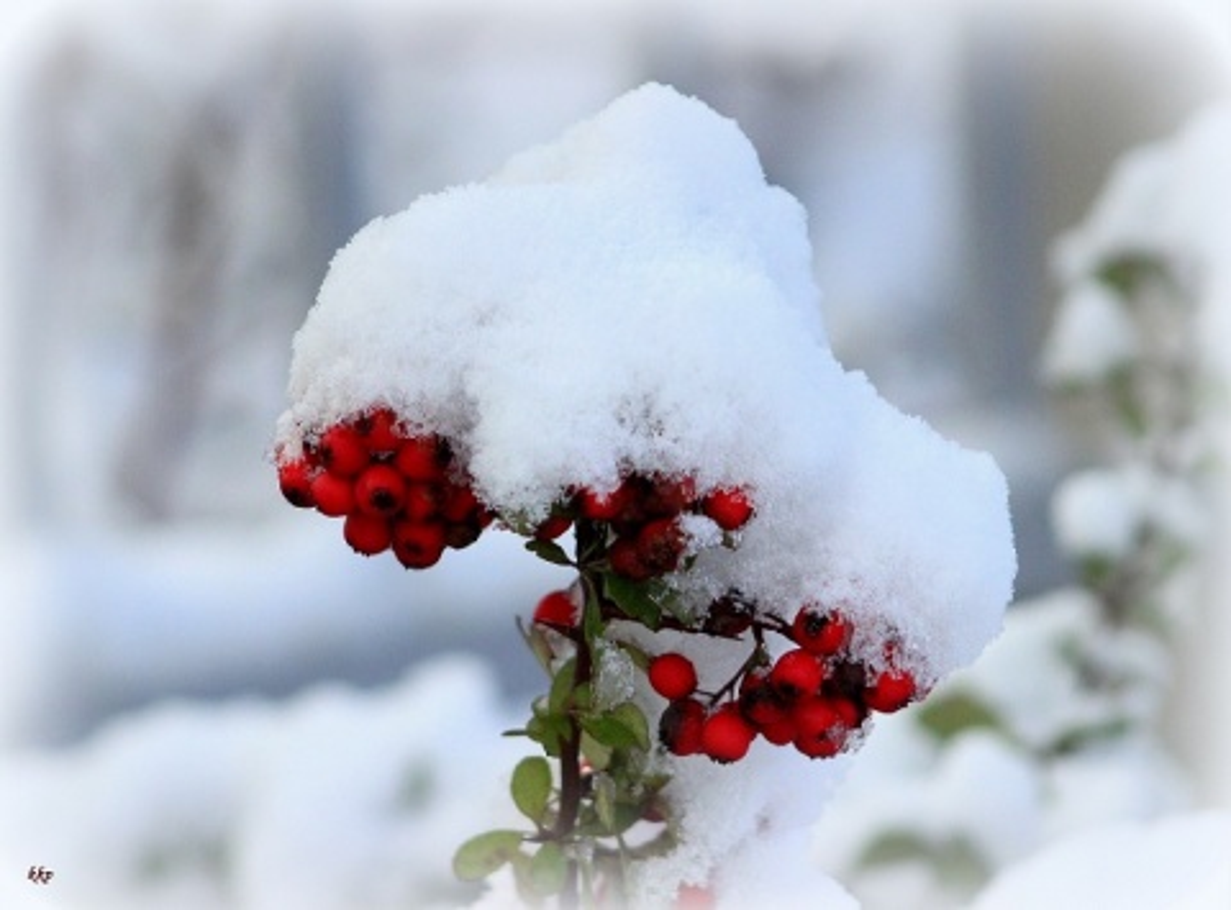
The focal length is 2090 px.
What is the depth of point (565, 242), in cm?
30.2
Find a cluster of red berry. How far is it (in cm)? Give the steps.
Location: (780, 695)
Endpoints: (662, 719), (909, 672)
Apparent size = sqrt((909 - 662)^2 + (719 - 672)^2) = 251 px
Real size ≈ 3.6 cm
Distance from the camera = focal length * real size / apparent size = 2090 * 3.6 / 251 = 30.0 cm
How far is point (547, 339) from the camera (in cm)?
29.3
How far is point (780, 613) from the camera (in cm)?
30.6
